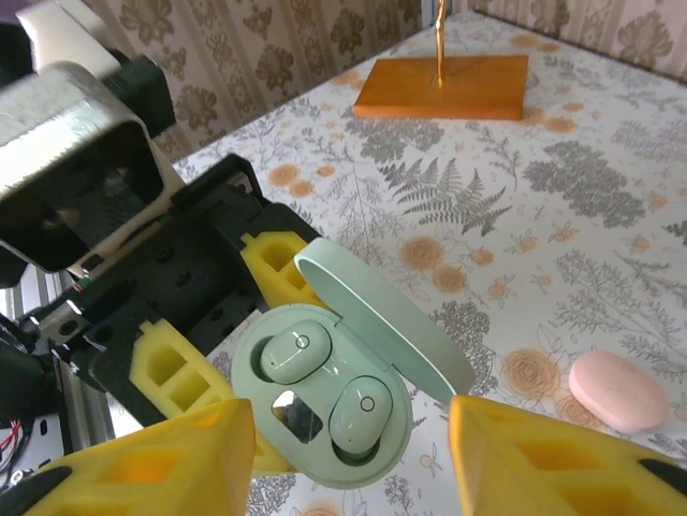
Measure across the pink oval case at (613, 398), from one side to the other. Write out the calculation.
True span ≈ 4.2 cm
Edge pixels: (600, 418), (635, 368)
Span in the image = √((635 - 600)² + (418 - 368)²) = 61 px
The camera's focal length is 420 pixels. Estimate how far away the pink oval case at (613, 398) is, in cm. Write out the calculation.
Depth = focal length × true span / span in the image = 420 × 4.2 / 61 = 28.9 cm
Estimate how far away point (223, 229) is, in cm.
15.0
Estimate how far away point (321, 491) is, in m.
0.301
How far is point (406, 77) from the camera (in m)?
0.577
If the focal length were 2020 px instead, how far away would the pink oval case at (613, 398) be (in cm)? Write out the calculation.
Depth = focal length × true span / span in the image = 2020 × 4.2 / 61 = 139.1 cm
